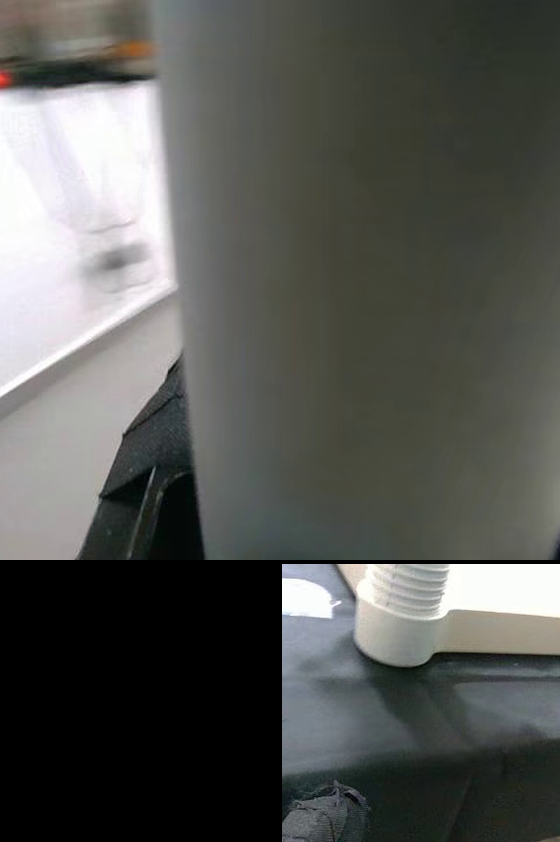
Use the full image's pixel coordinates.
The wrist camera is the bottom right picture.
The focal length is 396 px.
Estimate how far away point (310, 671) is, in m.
0.209
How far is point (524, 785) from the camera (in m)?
0.242
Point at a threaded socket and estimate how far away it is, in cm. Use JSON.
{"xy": [404, 601], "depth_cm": 21.9}
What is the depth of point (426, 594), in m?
0.223
